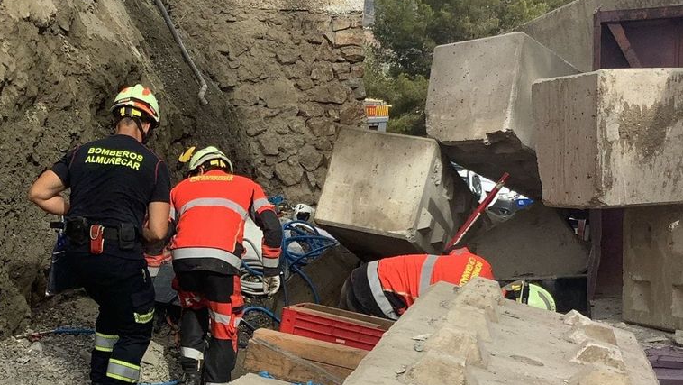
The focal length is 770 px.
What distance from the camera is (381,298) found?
15.5 ft

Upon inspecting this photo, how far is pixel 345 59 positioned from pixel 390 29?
53.9 feet

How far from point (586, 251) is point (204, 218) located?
350 centimetres

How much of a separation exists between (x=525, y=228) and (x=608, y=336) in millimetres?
4120

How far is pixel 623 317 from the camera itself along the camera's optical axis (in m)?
5.12

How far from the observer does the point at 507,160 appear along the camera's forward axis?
590 cm

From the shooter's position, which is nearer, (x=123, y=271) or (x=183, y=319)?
(x=123, y=271)

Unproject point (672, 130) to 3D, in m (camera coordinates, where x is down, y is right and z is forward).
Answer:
(-0.36, 1.91, 4.58)

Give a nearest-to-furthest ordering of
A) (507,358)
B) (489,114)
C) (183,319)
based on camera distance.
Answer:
(507,358)
(183,319)
(489,114)

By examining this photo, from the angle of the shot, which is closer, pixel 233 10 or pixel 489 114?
pixel 489 114

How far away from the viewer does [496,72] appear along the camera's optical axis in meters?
5.58

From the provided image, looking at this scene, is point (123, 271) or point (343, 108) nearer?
point (123, 271)

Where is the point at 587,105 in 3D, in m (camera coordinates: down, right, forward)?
(-0.50, 1.41, 4.53)

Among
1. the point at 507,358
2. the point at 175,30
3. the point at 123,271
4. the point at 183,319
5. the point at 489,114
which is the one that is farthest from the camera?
the point at 175,30

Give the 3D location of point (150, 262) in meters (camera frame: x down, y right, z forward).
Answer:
(0.47, -1.29, 5.15)

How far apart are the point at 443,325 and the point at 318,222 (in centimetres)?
406

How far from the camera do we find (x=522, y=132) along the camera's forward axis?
5560mm

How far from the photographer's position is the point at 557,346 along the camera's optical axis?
2365 millimetres

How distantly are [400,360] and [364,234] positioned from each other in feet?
13.5

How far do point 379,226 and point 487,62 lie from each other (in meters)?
1.44

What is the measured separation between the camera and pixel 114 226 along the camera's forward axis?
370 cm

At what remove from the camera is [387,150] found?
607 centimetres

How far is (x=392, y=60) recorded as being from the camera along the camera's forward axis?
24.9 m
